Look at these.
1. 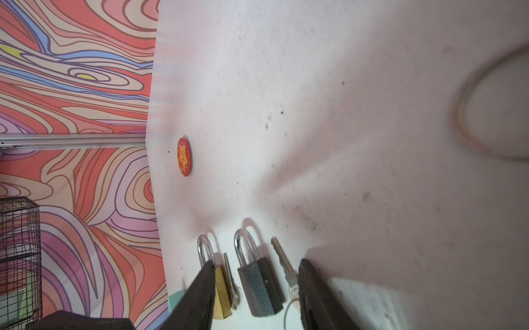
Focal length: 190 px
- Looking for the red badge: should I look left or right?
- Left
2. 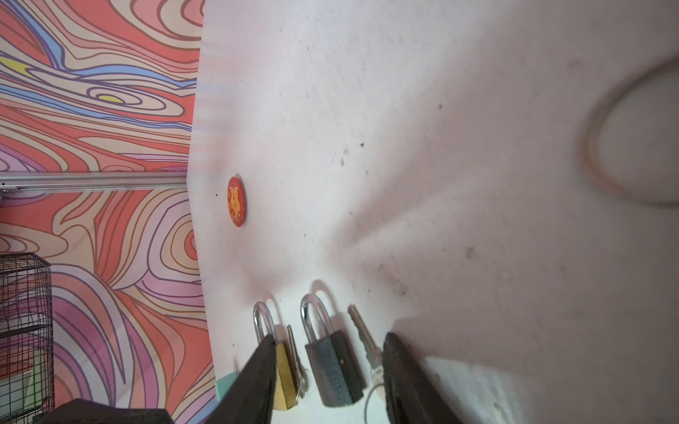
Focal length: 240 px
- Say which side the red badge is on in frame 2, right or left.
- Left
